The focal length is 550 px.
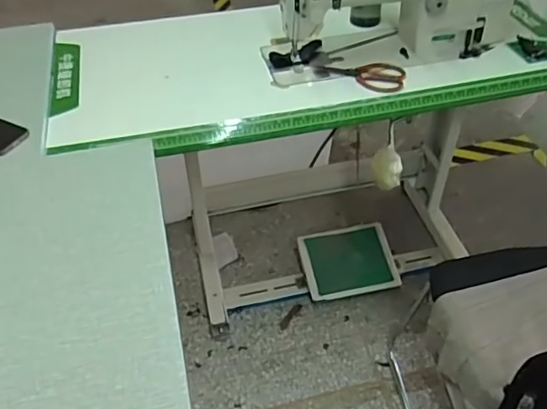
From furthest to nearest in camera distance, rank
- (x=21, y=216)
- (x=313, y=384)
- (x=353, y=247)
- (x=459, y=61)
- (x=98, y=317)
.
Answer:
(x=353, y=247) → (x=313, y=384) → (x=459, y=61) → (x=21, y=216) → (x=98, y=317)

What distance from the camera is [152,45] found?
130.5 centimetres

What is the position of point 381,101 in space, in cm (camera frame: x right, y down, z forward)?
(22.0, -21.1, 112.0)

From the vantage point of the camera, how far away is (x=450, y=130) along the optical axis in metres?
1.559

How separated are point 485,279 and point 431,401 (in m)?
0.431

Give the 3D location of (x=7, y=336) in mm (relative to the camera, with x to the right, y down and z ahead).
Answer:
(-347, 172, 718)

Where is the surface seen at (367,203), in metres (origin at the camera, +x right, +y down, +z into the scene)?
(0.318, -0.004, 1.853)

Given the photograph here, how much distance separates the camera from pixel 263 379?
58.27 inches

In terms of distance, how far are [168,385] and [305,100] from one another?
65.1cm

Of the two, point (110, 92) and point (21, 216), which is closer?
point (21, 216)

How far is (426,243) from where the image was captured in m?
1.756

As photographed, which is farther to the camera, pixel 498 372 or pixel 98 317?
pixel 498 372

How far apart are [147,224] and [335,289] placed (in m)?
0.888

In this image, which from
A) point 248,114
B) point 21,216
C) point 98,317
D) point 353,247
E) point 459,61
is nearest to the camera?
point 98,317

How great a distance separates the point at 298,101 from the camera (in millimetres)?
1120

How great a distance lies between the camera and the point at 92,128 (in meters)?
1.076

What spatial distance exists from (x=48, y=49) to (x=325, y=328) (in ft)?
3.367

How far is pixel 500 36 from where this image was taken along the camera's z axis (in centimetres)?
123.9

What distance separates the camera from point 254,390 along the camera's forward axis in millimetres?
1455

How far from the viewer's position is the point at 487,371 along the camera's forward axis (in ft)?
3.219

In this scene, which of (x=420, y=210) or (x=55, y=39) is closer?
(x=55, y=39)

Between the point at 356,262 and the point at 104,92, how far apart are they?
0.897m

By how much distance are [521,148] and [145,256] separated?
1708mm
